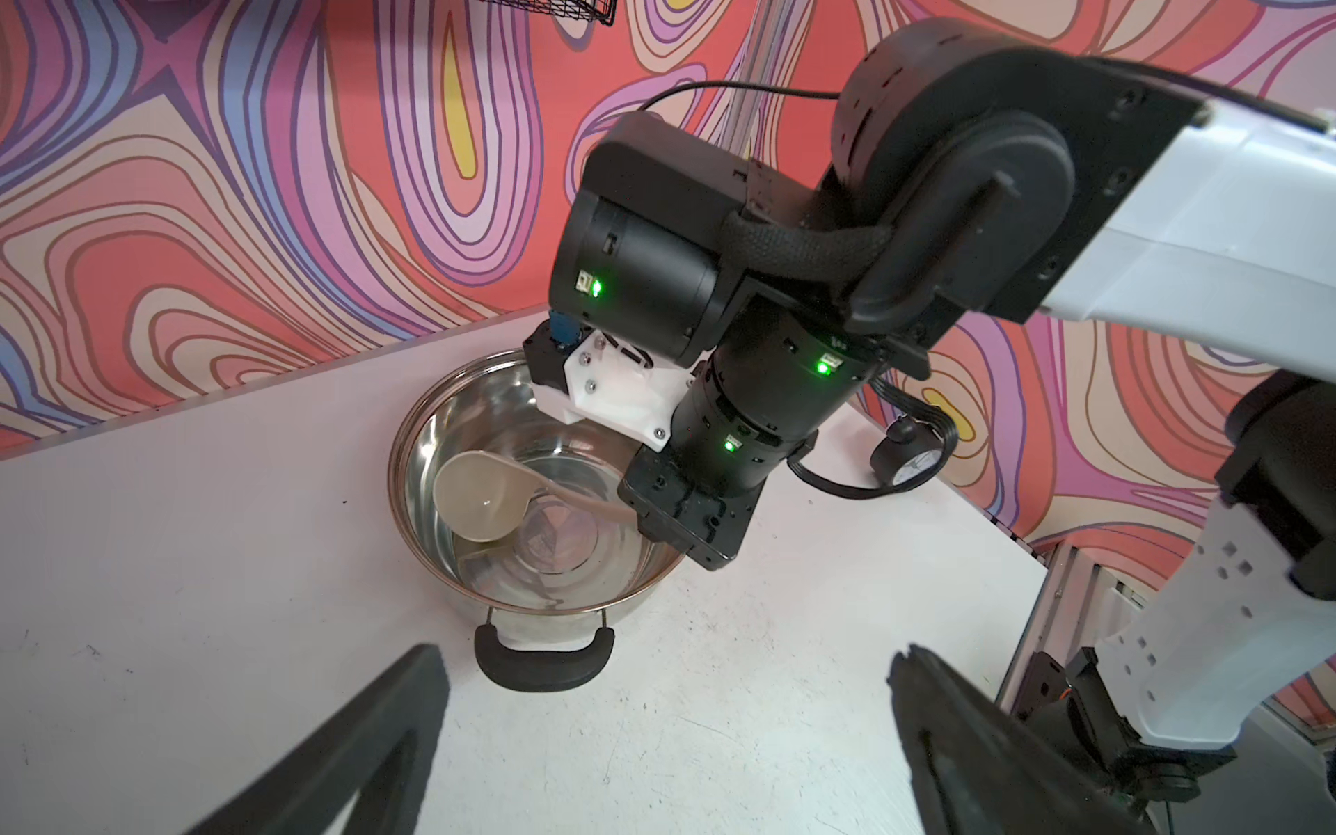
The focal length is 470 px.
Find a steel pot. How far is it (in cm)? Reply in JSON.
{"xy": [563, 578], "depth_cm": 44.3}
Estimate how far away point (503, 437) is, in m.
0.477
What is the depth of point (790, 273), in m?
0.140
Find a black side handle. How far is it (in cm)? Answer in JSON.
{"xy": [540, 671], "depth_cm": 28.0}
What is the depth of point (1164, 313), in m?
0.143
